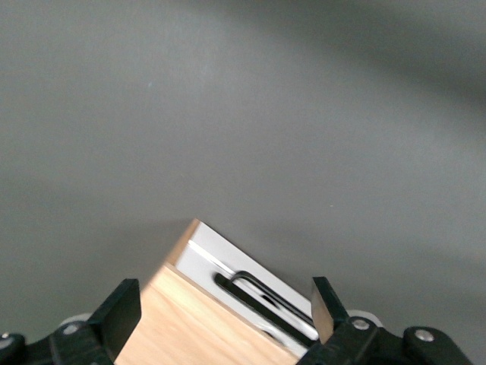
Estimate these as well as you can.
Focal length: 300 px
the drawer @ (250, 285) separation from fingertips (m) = 0.283
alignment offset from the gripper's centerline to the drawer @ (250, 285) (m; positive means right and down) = 0.018, 0.108
